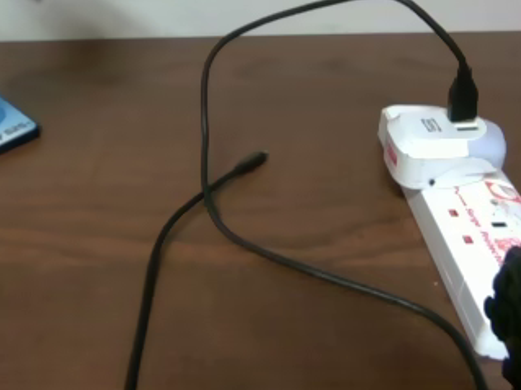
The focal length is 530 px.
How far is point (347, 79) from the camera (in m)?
0.507
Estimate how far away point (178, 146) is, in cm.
42.7
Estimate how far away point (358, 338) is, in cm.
27.4
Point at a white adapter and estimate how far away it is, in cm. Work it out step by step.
Pixel: (443, 155)
Opposite edges: (427, 241), (519, 197)
Span in the image = √((519 − 427)² + (241 − 197)²) = 102 px
Actual span ≈ 6.4 cm
Depth = focal length × actual span ÷ span in the image = 530 × 6.4 ÷ 102 = 33.3 cm
